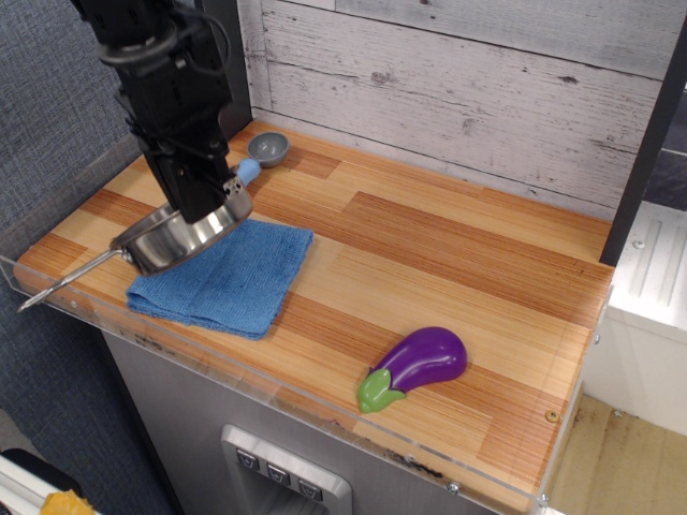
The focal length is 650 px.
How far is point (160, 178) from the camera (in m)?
0.373
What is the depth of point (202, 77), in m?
0.338
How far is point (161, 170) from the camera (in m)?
0.371
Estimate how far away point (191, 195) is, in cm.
36.3
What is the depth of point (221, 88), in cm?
34.9
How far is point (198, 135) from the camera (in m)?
0.332
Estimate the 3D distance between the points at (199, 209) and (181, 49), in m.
0.095
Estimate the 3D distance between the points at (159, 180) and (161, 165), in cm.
1.1
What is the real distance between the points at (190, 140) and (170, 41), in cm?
4.8
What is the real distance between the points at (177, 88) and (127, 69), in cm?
2.6
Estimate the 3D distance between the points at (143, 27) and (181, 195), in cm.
9.3
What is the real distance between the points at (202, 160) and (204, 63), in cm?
5.0
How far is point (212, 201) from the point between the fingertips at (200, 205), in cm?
1.3
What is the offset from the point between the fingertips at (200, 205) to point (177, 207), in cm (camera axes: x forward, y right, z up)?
-0.3, -1.3, -0.2
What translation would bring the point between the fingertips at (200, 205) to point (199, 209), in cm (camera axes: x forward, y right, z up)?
-1.3, 0.2, -0.4
